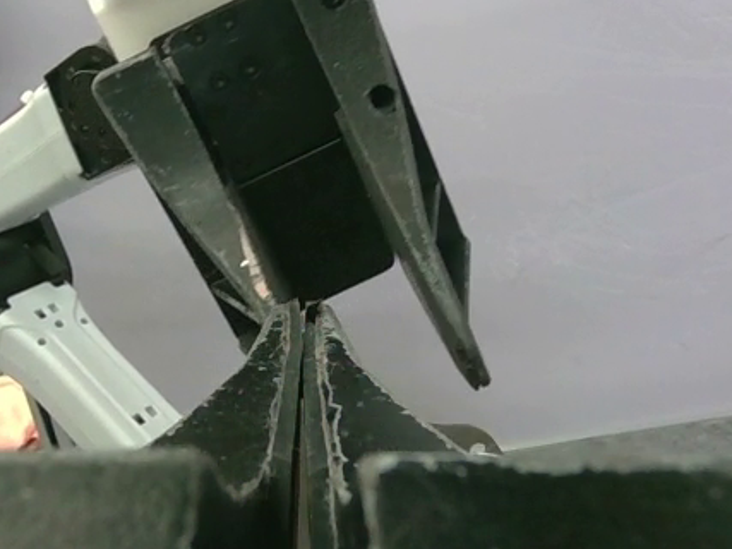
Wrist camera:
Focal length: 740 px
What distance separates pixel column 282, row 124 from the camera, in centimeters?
22.4 centimeters
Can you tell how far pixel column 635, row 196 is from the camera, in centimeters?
72.2 centimeters
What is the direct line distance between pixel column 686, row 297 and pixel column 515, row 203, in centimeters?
19.7 centimeters
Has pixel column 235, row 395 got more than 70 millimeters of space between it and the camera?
yes
